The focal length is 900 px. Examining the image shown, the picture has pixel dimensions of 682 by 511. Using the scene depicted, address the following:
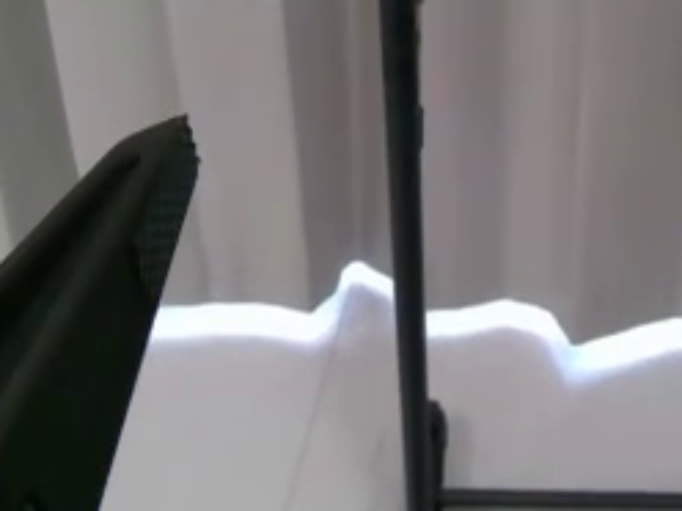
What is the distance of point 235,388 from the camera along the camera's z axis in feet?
3.69

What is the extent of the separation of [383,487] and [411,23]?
60.8 cm

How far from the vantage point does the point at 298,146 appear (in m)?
1.12

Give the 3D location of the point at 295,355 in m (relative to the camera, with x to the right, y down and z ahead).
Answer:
(-0.050, 0.124, 1.167)

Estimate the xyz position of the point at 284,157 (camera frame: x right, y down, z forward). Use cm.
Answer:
(-6.4, -12.2, 112.2)

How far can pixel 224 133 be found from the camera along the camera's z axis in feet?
3.65

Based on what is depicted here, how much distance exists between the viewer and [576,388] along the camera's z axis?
1.09m

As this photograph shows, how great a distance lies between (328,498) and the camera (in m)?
0.99

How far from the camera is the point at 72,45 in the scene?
3.558 ft

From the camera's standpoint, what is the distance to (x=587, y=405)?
42.22 inches

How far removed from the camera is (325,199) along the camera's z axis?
1202 mm

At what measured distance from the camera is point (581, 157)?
1047 mm

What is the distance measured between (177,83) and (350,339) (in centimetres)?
38.9

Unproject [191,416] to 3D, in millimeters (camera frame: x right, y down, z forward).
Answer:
(-166, 184, 1094)

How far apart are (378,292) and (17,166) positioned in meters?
0.50

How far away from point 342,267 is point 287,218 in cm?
12.6

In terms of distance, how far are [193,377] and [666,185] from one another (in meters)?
0.63
